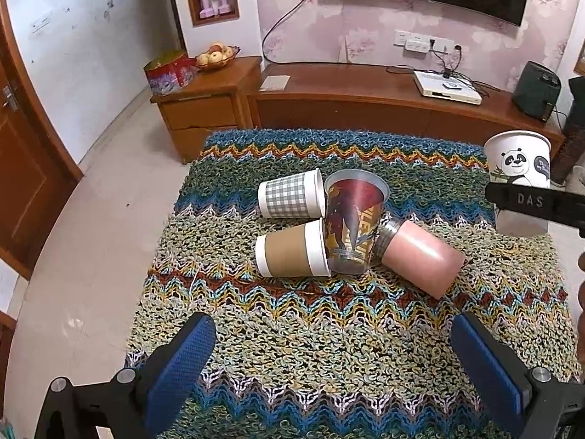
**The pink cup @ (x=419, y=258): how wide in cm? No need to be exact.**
6

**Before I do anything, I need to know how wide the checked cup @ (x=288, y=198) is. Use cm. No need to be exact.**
6

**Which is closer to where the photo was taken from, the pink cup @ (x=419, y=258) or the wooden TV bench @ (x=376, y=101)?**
pink cup

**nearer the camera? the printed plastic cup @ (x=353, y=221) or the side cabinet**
printed plastic cup

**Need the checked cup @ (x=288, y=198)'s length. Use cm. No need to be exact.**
9

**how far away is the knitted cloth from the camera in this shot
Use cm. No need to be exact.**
28

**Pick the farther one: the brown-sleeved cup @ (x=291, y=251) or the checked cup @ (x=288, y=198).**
checked cup

